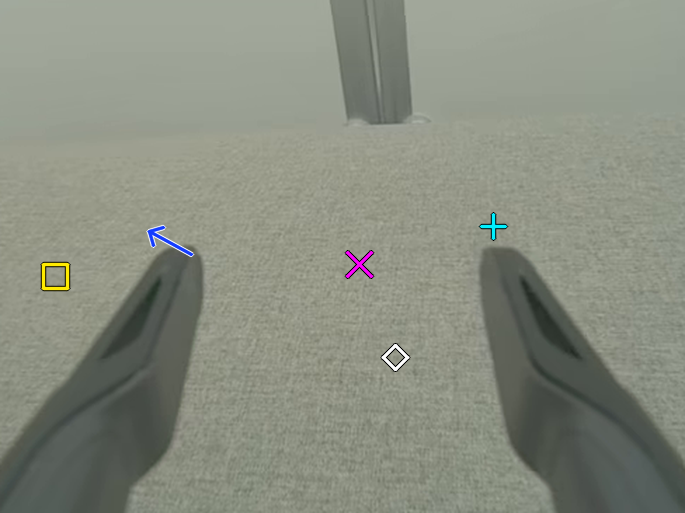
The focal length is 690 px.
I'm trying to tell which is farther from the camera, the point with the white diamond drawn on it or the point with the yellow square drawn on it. the point with the yellow square drawn on it
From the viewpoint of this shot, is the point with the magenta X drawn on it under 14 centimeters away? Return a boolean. false
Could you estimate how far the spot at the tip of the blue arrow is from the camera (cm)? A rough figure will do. 36 centimeters
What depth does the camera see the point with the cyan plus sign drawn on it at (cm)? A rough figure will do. 33 centimeters
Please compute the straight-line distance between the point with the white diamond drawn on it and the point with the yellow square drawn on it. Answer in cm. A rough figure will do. 18 centimeters
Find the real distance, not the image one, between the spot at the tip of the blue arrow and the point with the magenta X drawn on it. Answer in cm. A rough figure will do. 12 centimeters
